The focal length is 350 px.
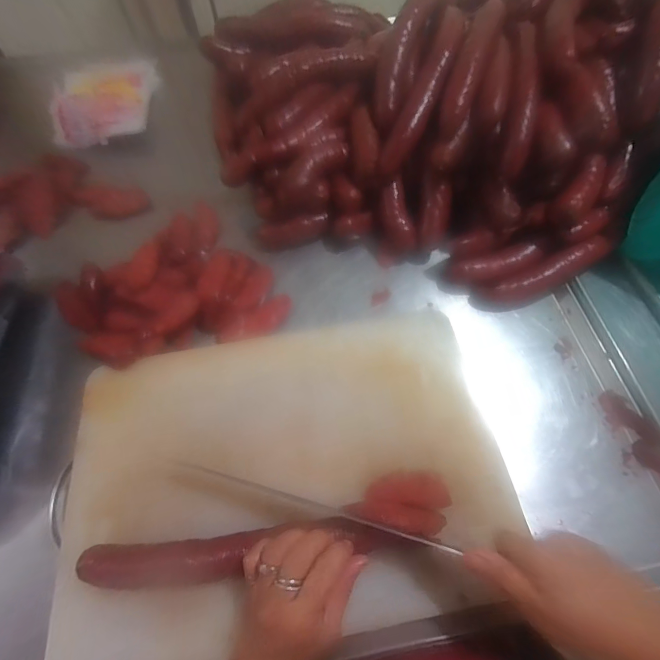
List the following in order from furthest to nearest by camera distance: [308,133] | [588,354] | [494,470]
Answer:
[308,133] > [588,354] > [494,470]

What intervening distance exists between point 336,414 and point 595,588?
0.802 feet

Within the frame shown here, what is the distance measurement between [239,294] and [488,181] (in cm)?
35.4

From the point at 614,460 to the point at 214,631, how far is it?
0.439 metres

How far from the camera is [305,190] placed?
482 mm

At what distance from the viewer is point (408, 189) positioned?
474 millimetres

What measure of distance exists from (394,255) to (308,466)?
0.304m

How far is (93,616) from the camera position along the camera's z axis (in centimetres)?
30.1

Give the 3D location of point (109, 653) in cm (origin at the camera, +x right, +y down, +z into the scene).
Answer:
(-18.5, 27.1, 29.4)

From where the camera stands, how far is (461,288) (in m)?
0.474

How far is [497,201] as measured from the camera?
1.476 feet

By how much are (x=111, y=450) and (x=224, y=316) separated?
192 millimetres

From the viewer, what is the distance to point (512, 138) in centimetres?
41.5

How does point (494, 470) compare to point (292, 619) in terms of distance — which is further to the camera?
point (494, 470)

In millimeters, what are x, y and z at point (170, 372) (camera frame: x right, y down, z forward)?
(-190, 50, 418)

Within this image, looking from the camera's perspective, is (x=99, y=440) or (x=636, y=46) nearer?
(x=99, y=440)

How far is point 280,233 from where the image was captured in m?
0.506

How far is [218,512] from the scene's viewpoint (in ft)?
1.096

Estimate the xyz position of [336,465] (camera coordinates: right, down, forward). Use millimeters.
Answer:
(6, 140, 362)

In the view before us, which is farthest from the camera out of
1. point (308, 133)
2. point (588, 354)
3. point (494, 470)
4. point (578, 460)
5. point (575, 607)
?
point (308, 133)

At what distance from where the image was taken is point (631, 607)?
0.223 metres

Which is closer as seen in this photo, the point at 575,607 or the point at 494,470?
the point at 575,607

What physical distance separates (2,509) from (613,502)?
0.659 meters
